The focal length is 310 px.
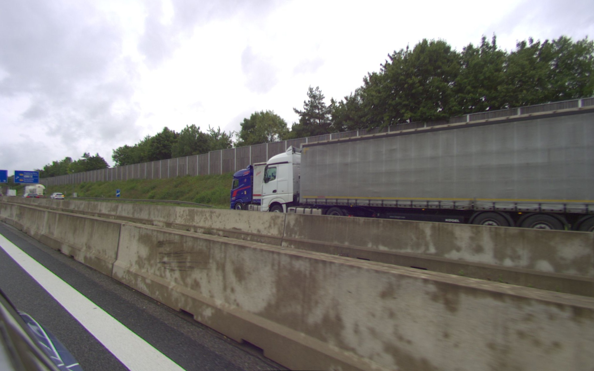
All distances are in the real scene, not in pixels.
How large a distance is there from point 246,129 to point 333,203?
141 ft

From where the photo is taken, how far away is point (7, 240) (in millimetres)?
8924

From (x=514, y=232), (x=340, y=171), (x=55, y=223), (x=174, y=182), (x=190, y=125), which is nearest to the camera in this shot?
(x=514, y=232)

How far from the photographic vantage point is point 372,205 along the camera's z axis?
49.6 feet

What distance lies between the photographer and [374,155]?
1258 cm

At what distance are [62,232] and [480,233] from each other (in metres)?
9.76

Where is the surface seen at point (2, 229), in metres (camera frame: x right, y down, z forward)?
(-11.09, 1.66, 11.79)

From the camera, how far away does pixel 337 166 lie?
15.8 metres

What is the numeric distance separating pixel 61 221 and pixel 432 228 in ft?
28.6

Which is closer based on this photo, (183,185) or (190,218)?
(190,218)

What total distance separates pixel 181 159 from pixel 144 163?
18287 millimetres

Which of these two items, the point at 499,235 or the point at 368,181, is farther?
the point at 368,181

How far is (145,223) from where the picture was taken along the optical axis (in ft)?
44.8

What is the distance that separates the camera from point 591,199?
329 inches

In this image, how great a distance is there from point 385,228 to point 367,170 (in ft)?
21.9

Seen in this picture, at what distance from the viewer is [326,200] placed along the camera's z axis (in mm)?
14591

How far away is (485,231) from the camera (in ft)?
17.1

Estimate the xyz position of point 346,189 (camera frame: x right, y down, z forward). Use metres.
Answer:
(2.35, 0.20, 13.35)

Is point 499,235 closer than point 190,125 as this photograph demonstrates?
Yes

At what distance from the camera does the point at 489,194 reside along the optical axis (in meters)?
9.93

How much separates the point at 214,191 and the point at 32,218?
36.2 meters

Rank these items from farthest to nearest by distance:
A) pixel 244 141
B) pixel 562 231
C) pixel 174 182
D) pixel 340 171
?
pixel 174 182 > pixel 244 141 > pixel 340 171 > pixel 562 231

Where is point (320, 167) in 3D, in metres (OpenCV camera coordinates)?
(1.33, -0.75, 14.34)
